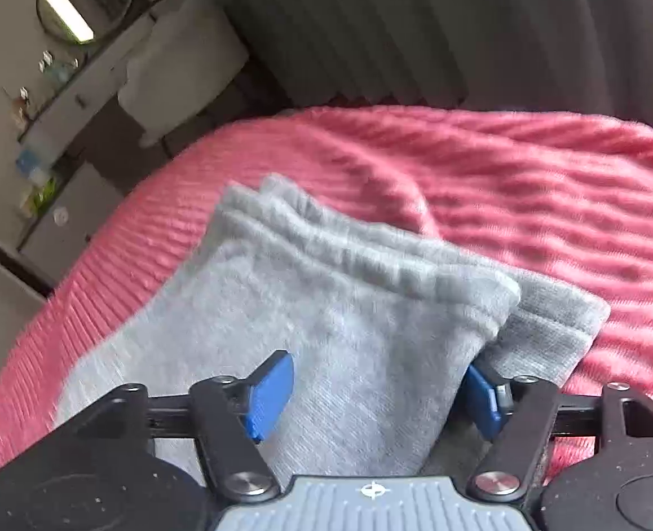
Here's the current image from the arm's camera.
Tell me the distance between the camera and the spot at pixel (597,319).

~13.1 cm

Taking 69 cm as the threshold, is the spot at pixel (56,195) beyond it from the camera?

yes

How much extra distance from the camera does the spot at pixel (72,195) have compared with the spot at pixel (74,502)?

~120.4 cm

Check whether the distance from the camera to the spot at pixel (116,290) is below 20 cm.

no

depth of the spot at pixel (251,134)

~46.8 cm

Depth reading at the spot at pixel (516,0)?

~64.4 cm

Between the spot at pixel (72,195) and the spot at pixel (56,195), how far is it?

~6.5 cm

